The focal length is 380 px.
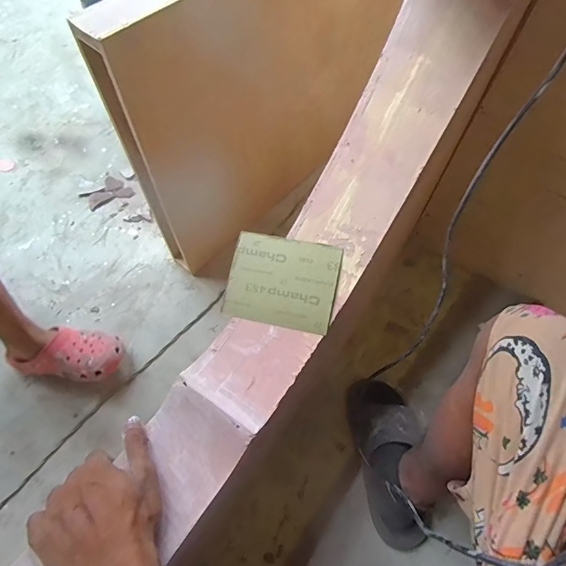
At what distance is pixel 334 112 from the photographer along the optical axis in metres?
0.864

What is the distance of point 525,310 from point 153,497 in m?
0.433

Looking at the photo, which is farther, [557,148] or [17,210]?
[17,210]

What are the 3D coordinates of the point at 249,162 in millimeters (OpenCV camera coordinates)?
(-77, -279, 884)

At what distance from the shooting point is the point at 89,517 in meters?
0.342

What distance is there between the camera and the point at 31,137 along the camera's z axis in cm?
116.7

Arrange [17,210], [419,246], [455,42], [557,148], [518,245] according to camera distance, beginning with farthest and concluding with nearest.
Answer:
1. [17,210]
2. [419,246]
3. [518,245]
4. [557,148]
5. [455,42]

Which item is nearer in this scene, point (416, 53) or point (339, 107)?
point (416, 53)

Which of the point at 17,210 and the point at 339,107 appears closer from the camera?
the point at 339,107

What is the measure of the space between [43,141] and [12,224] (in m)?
0.313

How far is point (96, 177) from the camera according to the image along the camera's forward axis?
1090mm

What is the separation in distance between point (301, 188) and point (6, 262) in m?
0.760

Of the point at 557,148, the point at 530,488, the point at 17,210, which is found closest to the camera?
the point at 530,488

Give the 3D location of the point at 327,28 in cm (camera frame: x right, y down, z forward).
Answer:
(8.5, -48.9, 73.7)

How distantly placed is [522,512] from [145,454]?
366mm

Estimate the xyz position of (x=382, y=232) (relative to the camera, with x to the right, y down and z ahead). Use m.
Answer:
(0.125, -0.063, 0.483)

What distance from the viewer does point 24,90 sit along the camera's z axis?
49.57 inches

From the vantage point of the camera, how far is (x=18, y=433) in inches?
30.39

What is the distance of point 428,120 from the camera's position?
0.454 meters

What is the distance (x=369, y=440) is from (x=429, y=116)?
21.09 inches

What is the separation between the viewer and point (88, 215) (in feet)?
3.378

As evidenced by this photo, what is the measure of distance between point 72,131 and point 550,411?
134.1 cm

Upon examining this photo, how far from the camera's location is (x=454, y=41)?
0.433m
